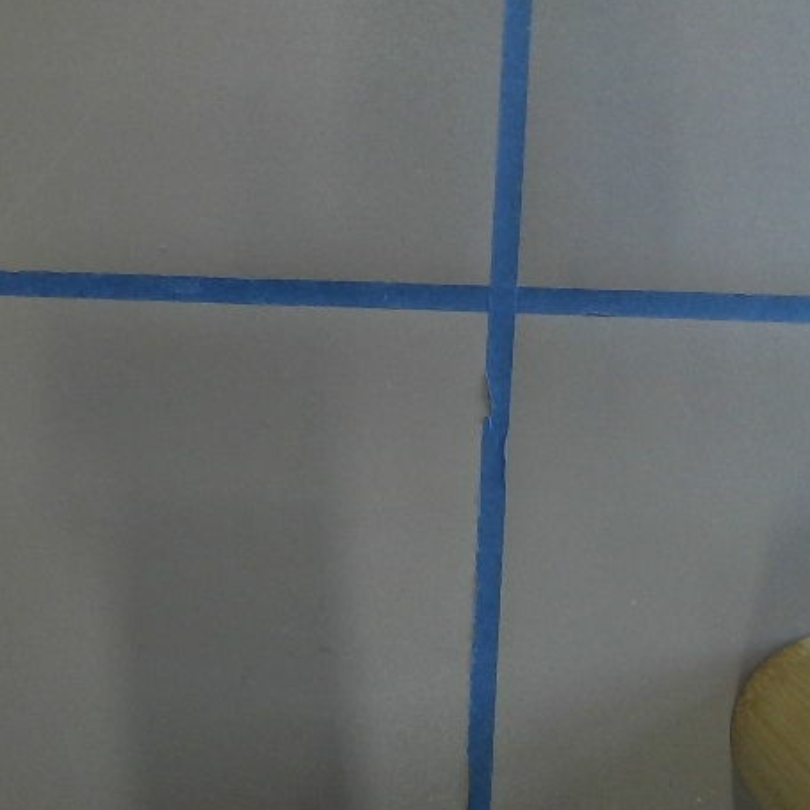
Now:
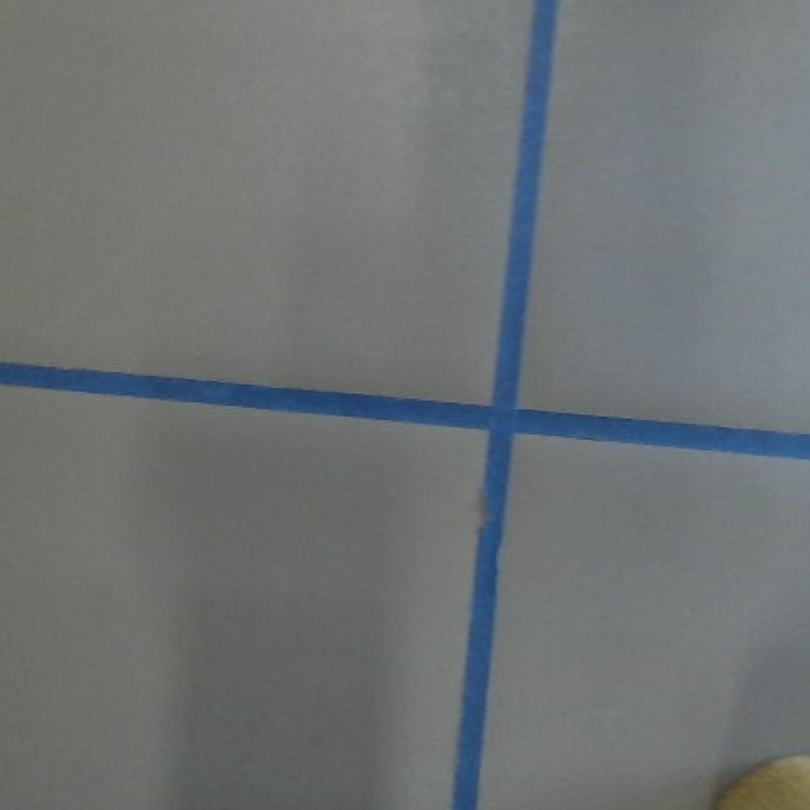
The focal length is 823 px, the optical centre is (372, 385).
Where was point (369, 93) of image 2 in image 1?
out of view
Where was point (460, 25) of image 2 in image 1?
out of view
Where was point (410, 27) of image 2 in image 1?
out of view
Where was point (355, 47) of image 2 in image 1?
out of view
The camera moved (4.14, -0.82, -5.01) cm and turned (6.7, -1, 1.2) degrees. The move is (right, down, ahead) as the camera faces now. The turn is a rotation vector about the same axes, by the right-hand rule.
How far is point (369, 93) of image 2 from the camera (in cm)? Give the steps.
Match in image 1: out of view, so can't triangulate
Depth by eye ≈ 37.1 cm
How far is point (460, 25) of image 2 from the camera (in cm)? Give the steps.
Match in image 1: out of view, so can't triangulate
Depth by eye ≈ 37.0 cm
